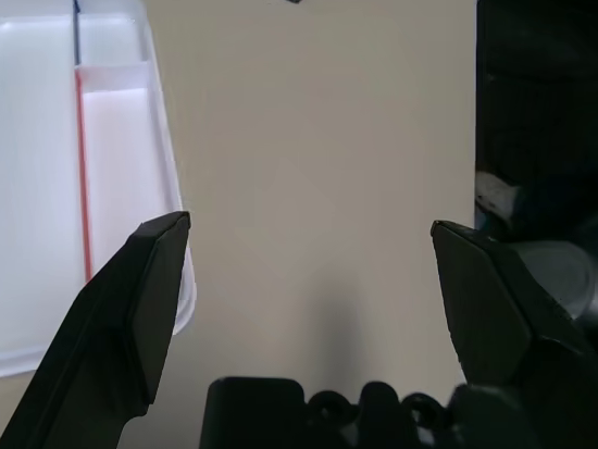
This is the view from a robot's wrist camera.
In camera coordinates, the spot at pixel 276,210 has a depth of 19.7cm.
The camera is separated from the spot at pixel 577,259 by 36.0cm.
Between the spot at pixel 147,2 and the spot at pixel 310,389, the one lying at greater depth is the spot at pixel 147,2.
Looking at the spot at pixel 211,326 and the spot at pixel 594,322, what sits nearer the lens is the spot at pixel 211,326.
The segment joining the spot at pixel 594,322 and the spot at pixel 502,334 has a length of 32.2cm.
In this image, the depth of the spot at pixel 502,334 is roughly 8.6cm.
